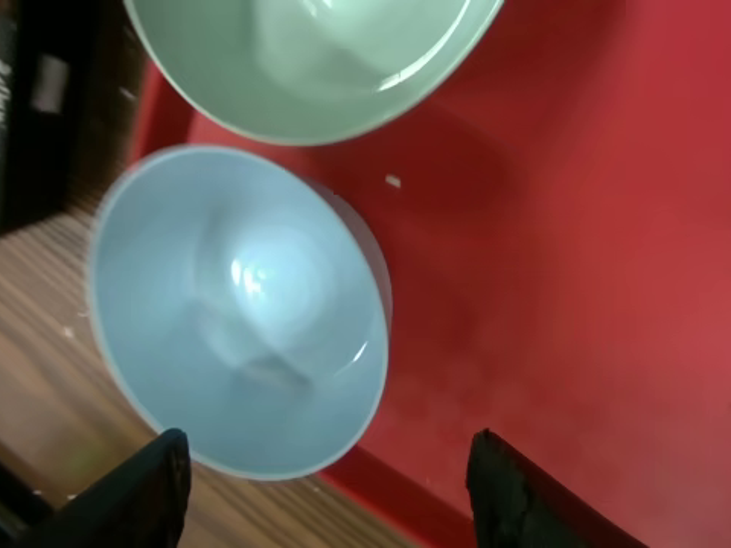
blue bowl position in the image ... [235, 306]
